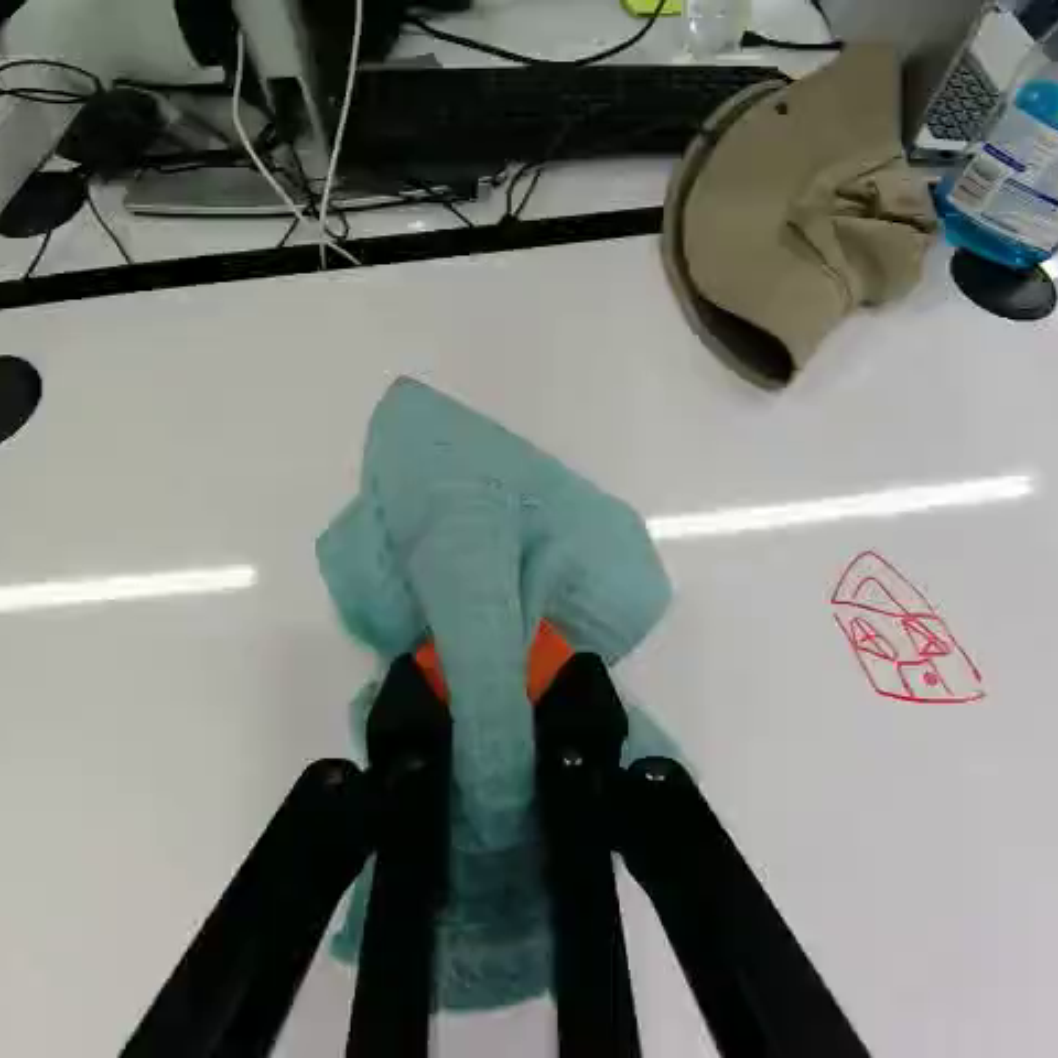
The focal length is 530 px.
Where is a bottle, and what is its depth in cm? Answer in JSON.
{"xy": [721, 31], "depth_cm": 50.9}
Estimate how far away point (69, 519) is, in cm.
35.5
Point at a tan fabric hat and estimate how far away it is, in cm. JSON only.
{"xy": [801, 214], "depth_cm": 41.4}
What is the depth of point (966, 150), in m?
0.413
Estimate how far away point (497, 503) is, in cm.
14.1
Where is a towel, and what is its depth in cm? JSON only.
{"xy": [472, 538], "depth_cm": 13.2}
